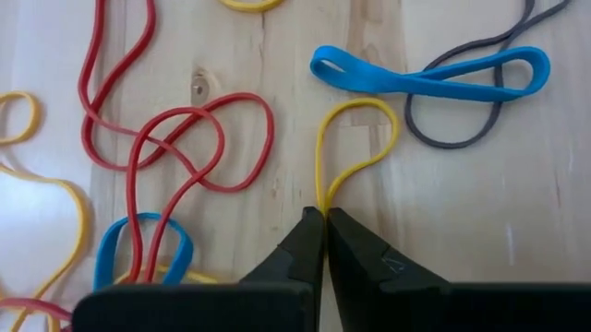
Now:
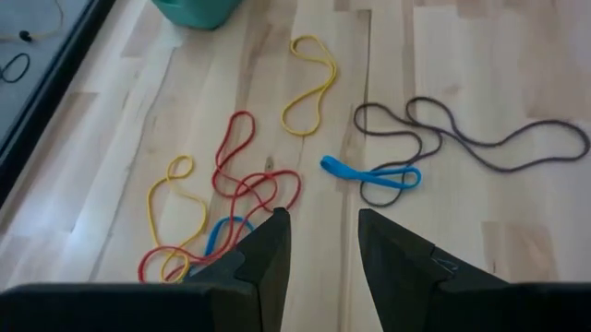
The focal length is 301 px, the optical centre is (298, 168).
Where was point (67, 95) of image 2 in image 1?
out of view
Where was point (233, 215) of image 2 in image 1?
[136, 210]
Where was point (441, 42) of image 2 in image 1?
out of view
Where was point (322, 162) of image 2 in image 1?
[314, 64]
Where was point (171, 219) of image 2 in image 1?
[13, 233]
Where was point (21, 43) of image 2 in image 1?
out of view
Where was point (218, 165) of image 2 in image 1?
[90, 105]
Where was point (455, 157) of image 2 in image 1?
out of view
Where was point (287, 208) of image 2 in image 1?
[253, 178]
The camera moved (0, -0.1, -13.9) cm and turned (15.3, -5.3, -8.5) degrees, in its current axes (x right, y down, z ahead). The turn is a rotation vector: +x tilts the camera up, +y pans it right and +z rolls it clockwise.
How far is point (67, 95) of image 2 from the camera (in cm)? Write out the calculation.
Match in image 1: out of view, so can't triangulate
Depth ≈ 35.9 cm
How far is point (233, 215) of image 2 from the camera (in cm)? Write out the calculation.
Match in image 1: (136, 210)
Lens distortion: small
Without the rotation = (136, 210) rotated by (-15.3, 5.3, 8.5) degrees = (151, 269)
Parallax in x = 151 - 233 = -82 px
Pixels from centre = 151 - 298 = -147 px
Depth = (focal length * move right - pixels from centre * move ahead) / parallax = (301 * 0 - (-147) * (-13.9)) / (-82) = (0 - 2043.3) / (-82) = -2043.3 / (-82) = 24.9 cm
